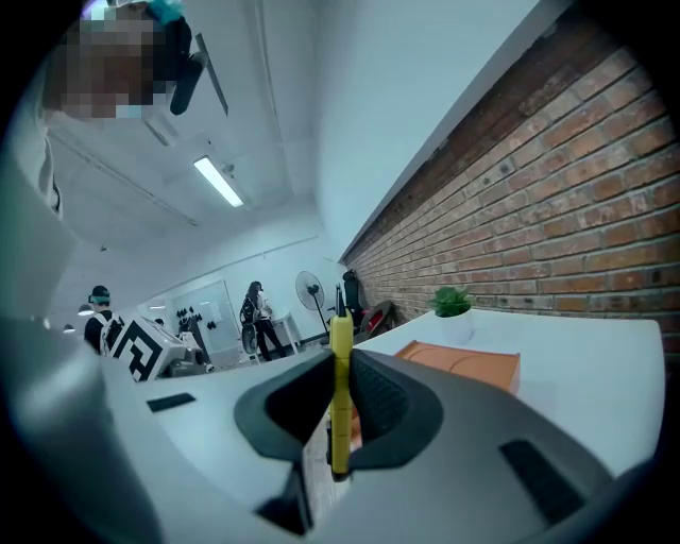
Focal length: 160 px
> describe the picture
A wrist-camera view of a gripper holding a slim yellow object near a white table with a plant and an orange item on it, in a white room with a brick wall and people in the background.
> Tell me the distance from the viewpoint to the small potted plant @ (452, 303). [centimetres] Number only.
38
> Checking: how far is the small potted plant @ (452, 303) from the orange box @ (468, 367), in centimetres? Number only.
20
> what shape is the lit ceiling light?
long thin rectangle
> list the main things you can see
gripper, yellow pen-like object, potted plant, orange tray-like item, white table, brick wall, fan, people
